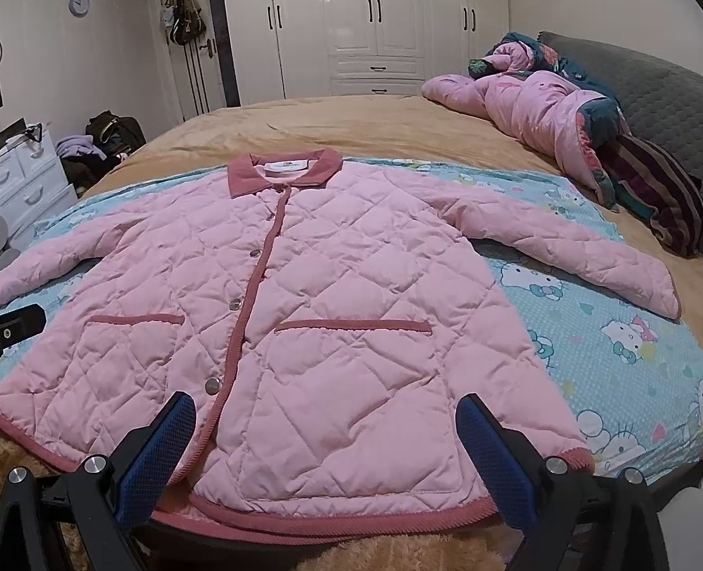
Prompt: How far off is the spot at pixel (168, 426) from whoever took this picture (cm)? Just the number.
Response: 8.2

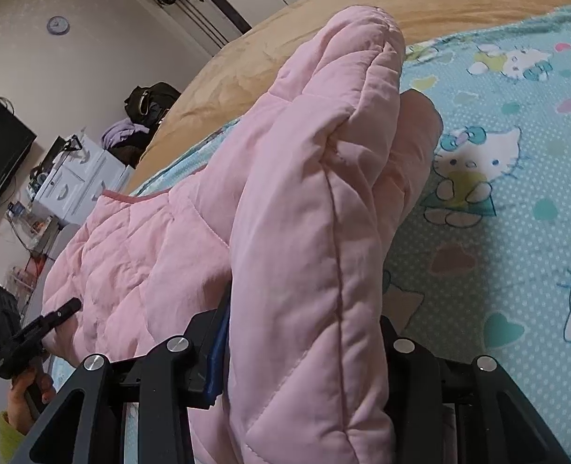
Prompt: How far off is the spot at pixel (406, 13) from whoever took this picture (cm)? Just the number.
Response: 42.4

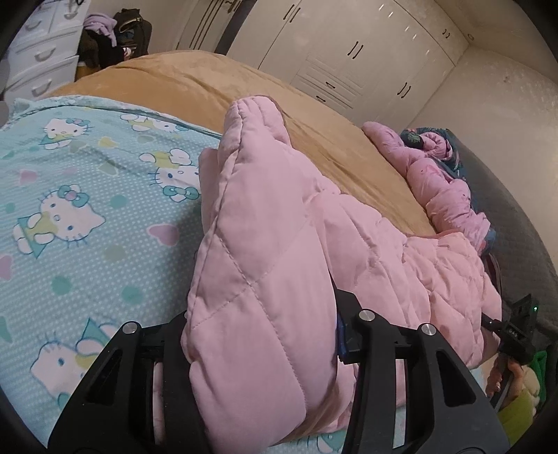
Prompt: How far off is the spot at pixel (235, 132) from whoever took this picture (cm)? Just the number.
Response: 11.5

